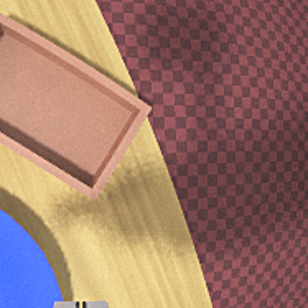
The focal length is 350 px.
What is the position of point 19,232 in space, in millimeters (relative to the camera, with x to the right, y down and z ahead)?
(-81, 48, 198)

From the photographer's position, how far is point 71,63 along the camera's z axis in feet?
0.686

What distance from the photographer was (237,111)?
0.275m

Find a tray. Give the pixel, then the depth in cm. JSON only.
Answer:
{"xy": [45, 104], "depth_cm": 22.1}

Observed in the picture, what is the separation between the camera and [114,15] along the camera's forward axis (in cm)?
24.1

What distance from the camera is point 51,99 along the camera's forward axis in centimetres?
22.3

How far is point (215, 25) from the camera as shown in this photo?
26.9 centimetres

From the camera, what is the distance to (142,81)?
24.8cm

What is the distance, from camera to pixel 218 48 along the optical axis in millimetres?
269

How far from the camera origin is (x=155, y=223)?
0.252 m

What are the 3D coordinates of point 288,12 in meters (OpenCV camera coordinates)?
(0.130, -0.129, 0.297)
